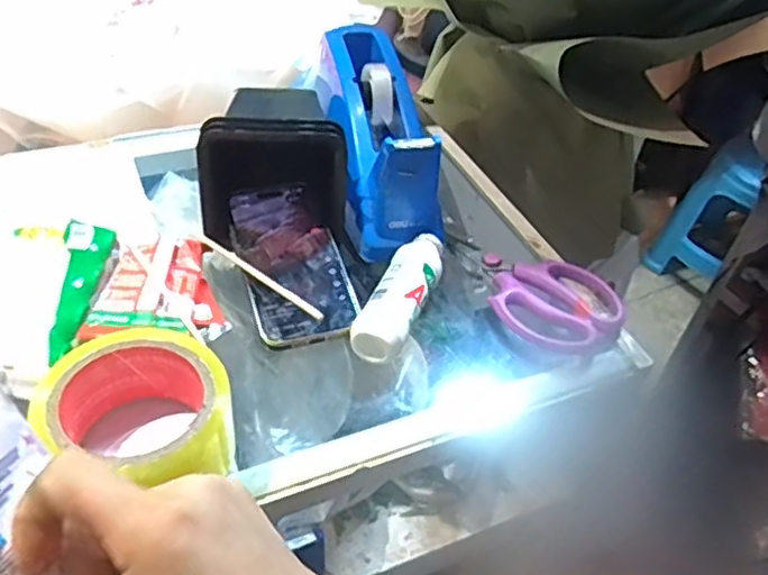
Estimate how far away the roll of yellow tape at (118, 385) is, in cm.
39.9
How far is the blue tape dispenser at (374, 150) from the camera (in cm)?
59.8
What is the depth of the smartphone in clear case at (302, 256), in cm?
51.6
